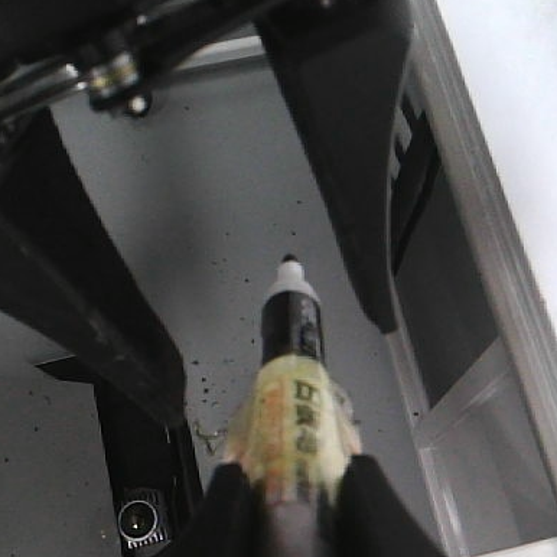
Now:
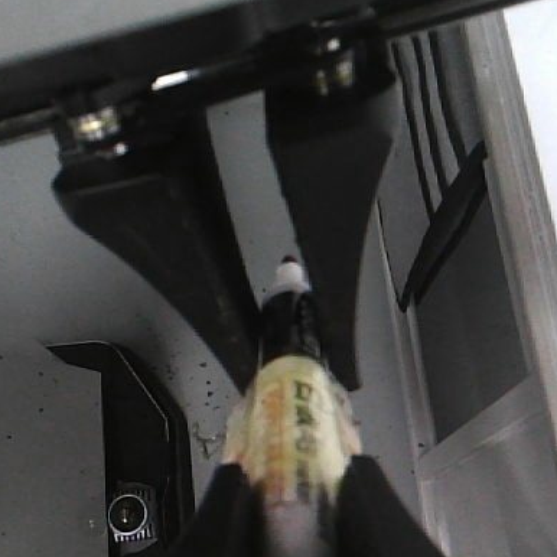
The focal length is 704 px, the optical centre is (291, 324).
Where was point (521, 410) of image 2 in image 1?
[501, 366]
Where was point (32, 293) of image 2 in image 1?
hidden
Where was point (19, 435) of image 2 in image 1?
[16, 456]
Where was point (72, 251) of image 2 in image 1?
hidden
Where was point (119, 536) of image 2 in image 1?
[131, 542]
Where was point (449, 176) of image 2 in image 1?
[404, 143]
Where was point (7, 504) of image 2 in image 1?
[13, 526]
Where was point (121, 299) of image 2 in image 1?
hidden
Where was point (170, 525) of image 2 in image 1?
[182, 526]
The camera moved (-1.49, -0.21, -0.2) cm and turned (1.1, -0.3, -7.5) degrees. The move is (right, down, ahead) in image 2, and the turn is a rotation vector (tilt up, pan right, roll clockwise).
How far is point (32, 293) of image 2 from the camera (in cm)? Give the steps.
Same point in image 1: hidden, so can't triangulate
Estimated depth ≈ 116.4 cm
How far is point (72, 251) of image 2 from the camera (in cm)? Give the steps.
Same point in image 1: hidden, so can't triangulate
Estimated depth ≈ 118.8 cm
